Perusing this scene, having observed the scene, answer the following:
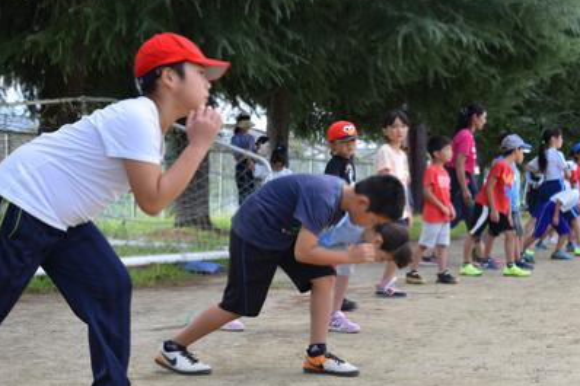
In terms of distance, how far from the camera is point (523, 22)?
42.8ft

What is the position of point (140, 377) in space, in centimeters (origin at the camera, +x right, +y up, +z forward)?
(-80, -99, 559)

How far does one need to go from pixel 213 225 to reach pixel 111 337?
9.43m

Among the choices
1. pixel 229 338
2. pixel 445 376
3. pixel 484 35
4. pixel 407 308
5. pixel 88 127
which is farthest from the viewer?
pixel 484 35

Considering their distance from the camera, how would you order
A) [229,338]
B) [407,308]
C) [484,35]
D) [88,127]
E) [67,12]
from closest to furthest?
[88,127] < [229,338] < [407,308] < [67,12] < [484,35]

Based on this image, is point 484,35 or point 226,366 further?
point 484,35

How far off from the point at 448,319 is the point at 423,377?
243 cm

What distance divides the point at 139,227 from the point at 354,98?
410 cm

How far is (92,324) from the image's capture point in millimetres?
4228

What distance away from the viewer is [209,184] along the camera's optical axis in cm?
1421

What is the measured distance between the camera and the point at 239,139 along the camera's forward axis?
14.9 metres

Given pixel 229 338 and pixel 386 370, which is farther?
pixel 229 338

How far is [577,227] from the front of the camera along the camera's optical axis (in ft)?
47.8

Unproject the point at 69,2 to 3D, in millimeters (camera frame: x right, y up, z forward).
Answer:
(-2217, 1916, 10632)

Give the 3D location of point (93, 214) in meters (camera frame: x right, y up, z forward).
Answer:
(-0.77, -0.09, 4.11)

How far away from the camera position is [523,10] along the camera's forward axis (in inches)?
505

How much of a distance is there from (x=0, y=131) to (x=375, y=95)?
5267 millimetres

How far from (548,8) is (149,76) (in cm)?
979

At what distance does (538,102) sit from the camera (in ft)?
92.6

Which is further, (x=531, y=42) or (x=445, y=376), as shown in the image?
(x=531, y=42)

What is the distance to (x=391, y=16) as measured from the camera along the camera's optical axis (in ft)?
39.9

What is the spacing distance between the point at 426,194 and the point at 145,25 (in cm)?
317

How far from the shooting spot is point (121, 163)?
3.98 metres
